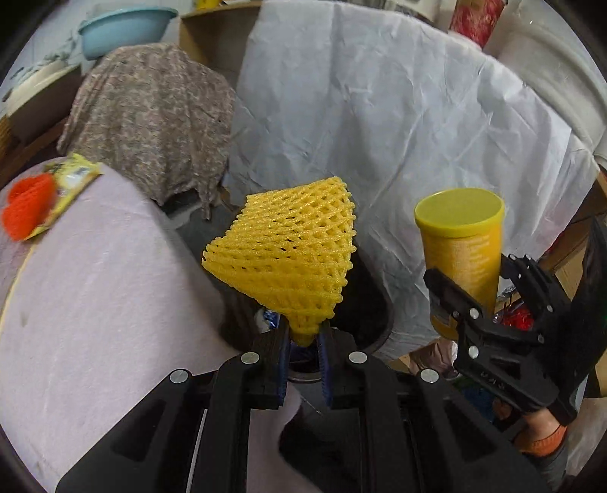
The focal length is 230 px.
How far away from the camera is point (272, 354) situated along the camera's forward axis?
0.268 feet

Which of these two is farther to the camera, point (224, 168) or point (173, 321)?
point (224, 168)

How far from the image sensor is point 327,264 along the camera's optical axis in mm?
103

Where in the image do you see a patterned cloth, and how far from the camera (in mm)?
(151, 113), 460 mm

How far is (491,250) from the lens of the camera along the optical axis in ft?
0.383

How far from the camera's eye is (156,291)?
5.01 inches

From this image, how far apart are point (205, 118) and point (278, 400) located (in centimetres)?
81.2

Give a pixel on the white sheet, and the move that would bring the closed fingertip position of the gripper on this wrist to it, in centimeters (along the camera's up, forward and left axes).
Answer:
(399,124), offset (22.7, 16.0, -14.3)

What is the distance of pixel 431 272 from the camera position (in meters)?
0.145

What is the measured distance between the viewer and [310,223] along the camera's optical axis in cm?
11.4

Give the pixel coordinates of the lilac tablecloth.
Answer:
[95, 284]

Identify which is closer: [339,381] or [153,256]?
[339,381]

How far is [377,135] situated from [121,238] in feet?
1.186

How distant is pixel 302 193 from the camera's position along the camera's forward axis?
0.134 metres

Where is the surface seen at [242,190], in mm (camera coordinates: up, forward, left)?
(209, 738, 208)

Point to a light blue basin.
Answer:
(125,26)

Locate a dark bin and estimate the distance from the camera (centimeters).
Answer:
(373, 322), 36.7 centimeters

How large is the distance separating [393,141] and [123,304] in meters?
0.381

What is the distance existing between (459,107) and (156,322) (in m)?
0.403

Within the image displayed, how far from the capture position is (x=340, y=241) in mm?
113

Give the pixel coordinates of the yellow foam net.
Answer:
(285,258)

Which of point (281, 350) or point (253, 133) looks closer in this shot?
point (281, 350)

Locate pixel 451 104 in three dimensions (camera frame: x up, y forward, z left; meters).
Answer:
(0.206, 0.225, -0.204)
